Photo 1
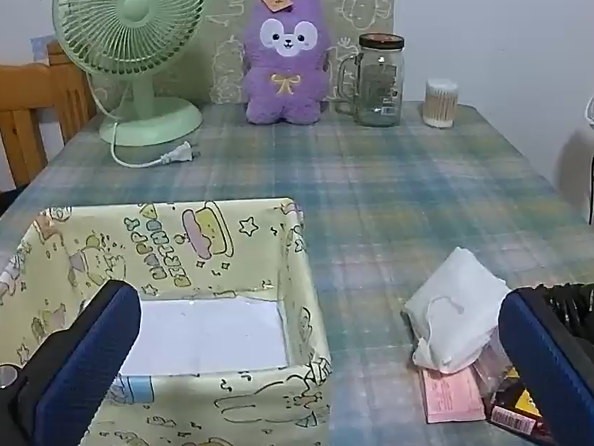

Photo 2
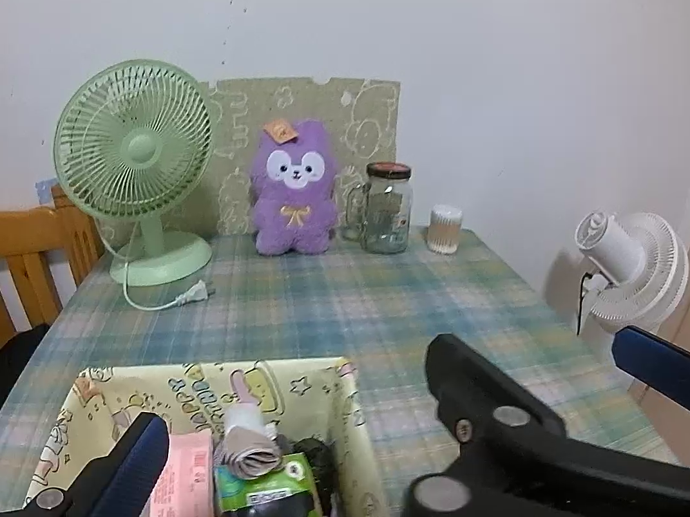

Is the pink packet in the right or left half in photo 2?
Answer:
left
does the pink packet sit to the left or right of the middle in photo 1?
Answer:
right
